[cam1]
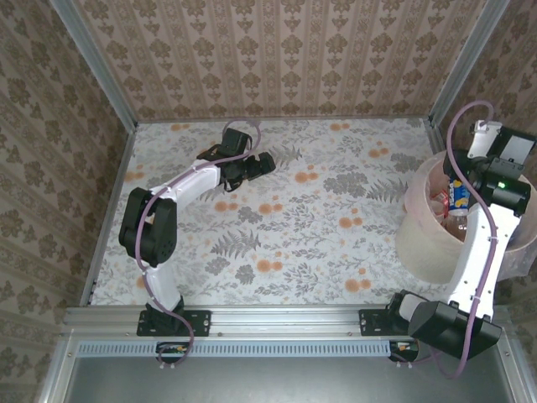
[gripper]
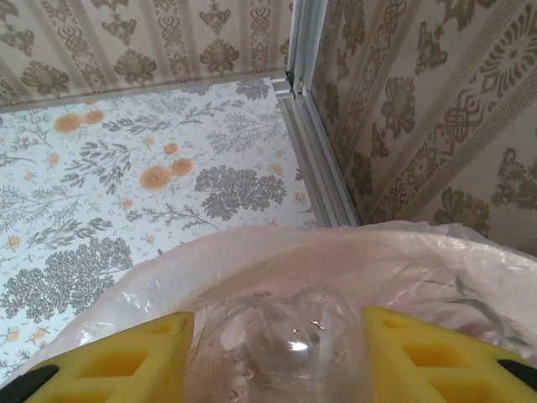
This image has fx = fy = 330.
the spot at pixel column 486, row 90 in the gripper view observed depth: 0.236m
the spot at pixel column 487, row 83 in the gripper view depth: 0.234m
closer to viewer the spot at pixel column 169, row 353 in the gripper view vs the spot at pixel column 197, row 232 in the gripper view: The spot at pixel column 169, row 353 in the gripper view
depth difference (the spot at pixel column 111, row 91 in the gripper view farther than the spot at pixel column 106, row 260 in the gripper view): 0.151m
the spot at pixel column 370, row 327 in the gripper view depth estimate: 0.078m
